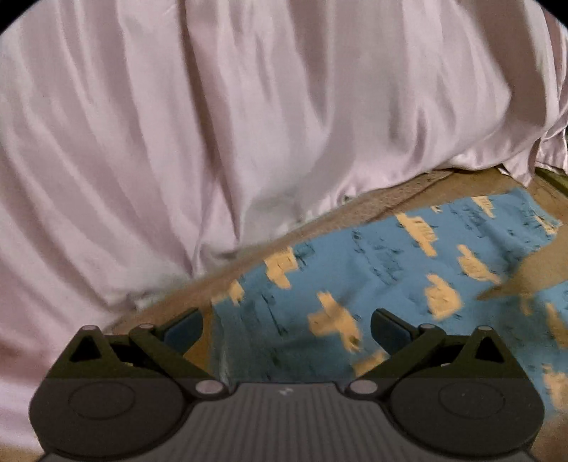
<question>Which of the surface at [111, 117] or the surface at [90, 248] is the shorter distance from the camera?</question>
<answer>surface at [111, 117]</answer>
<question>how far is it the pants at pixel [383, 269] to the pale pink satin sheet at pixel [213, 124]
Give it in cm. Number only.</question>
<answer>22.9</answer>
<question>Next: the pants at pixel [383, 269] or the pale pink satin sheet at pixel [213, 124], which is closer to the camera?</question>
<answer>pale pink satin sheet</answer>
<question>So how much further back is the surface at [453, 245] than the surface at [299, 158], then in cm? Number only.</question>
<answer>4.7</answer>
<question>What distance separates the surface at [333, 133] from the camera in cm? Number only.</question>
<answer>28.8</answer>
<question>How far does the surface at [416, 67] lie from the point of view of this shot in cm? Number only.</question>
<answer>28.0</answer>
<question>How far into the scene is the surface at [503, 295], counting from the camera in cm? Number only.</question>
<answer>23.3</answer>
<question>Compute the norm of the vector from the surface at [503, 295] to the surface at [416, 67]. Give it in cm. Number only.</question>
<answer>32.8</answer>
